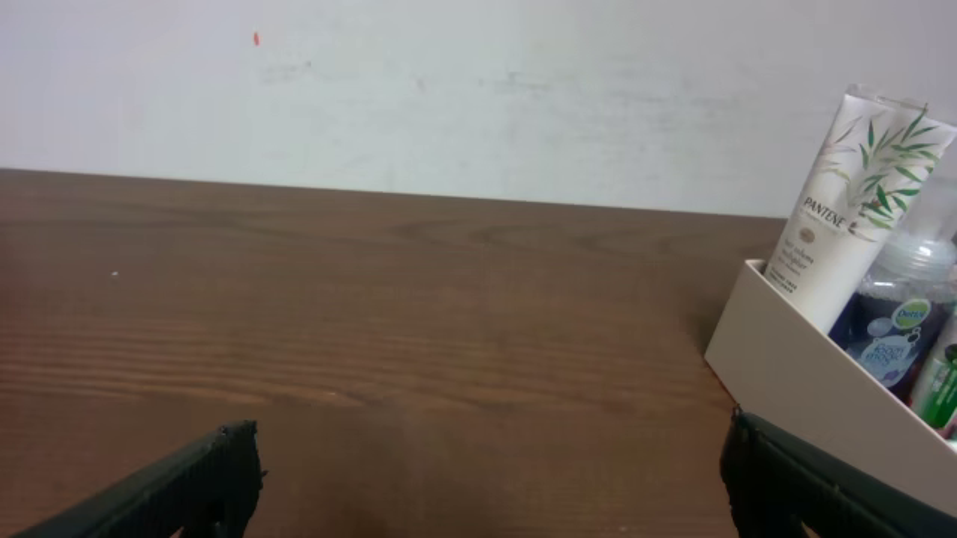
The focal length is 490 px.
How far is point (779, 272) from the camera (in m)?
0.314
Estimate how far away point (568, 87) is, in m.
0.548
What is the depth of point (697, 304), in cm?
45.6
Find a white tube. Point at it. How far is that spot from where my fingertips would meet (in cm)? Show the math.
Where the fingertips would meet: pixel (477, 441), depth ≈ 9.5 cm
White tube: pixel (885, 144), depth ≈ 25.7 cm
Forward = object depth - fingertip depth = 25.7 - 9.5 = 16.2 cm
Right of the fingertips ≈ 21.7 cm
Down from the fingertips ≈ -10.1 cm
Distance = sqrt(forward^2 + right^2 + down^2) = sqrt(16.2^2 + 21.7^2 + (-10.1)^2) = 28.9 cm
